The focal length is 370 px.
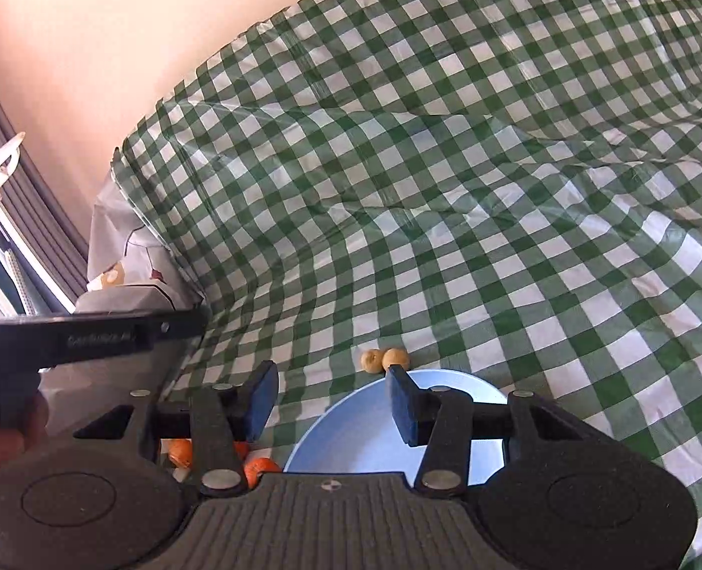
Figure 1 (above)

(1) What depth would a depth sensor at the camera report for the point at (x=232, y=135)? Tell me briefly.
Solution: Maybe 61.8 cm.
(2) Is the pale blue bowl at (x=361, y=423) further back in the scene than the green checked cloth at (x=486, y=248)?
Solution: no
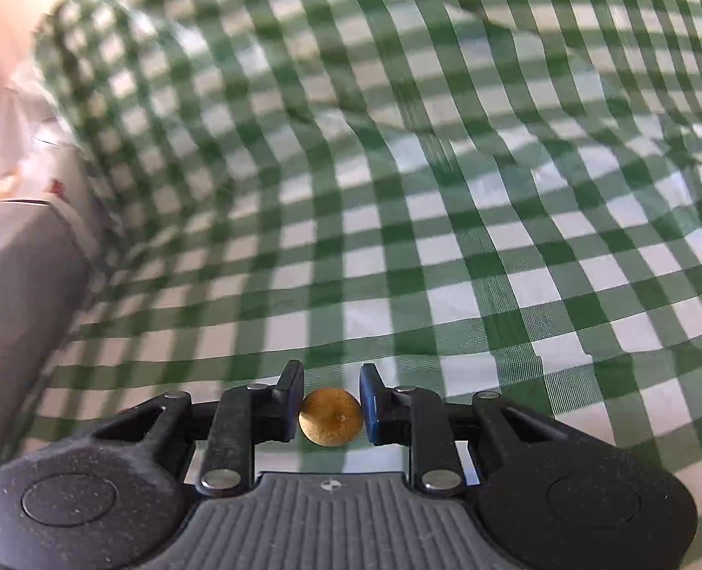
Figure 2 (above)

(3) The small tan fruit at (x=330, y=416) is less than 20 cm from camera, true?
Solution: yes
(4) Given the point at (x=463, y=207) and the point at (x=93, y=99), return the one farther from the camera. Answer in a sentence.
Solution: That would be the point at (x=93, y=99).
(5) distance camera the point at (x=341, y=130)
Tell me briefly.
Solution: Estimated at 36.2 cm.
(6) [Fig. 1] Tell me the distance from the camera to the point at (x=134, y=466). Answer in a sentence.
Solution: I'd say 5.4 cm.
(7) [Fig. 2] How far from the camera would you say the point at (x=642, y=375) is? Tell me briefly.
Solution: Estimated at 17.6 cm.
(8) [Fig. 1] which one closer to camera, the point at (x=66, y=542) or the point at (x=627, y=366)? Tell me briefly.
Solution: Should be the point at (x=66, y=542).
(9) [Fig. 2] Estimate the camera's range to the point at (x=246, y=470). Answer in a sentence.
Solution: The depth is 6.0 cm.
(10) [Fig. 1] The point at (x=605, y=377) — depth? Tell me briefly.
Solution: Roughly 24.3 cm.
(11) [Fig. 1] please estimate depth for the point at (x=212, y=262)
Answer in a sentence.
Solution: That's 69.2 cm.
